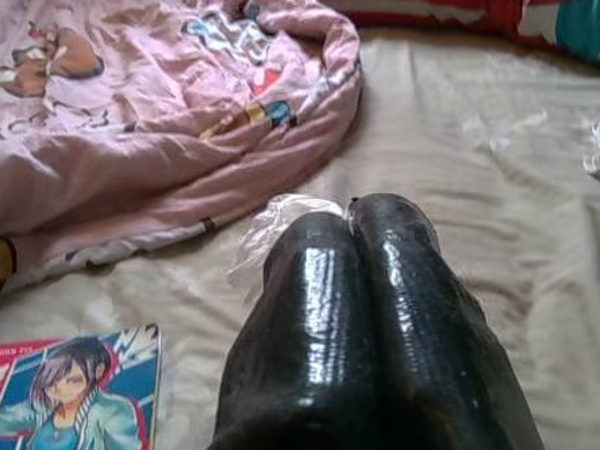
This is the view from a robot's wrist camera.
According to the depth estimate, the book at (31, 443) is 32.3 cm from the camera.
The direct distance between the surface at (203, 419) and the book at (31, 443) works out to 9.9 cm.
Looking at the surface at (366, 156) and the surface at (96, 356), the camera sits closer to the surface at (96, 356).
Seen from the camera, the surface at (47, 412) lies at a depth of 34.0 cm.
